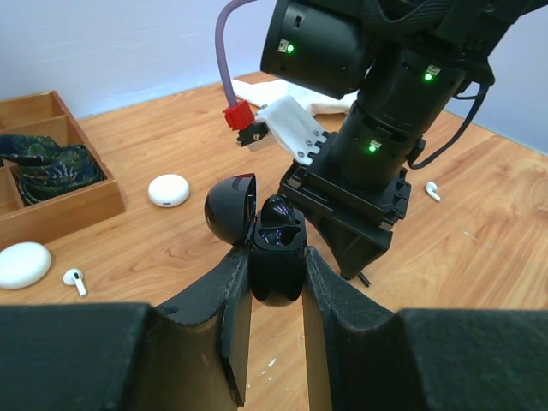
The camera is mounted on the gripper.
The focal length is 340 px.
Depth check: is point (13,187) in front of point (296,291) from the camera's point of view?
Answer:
No
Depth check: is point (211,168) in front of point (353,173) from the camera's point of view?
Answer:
No
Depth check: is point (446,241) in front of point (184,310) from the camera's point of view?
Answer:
No
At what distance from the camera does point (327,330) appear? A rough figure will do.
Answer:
67 millimetres
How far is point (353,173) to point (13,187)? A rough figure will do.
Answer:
356 millimetres
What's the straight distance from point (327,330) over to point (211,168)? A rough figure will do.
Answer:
426 millimetres
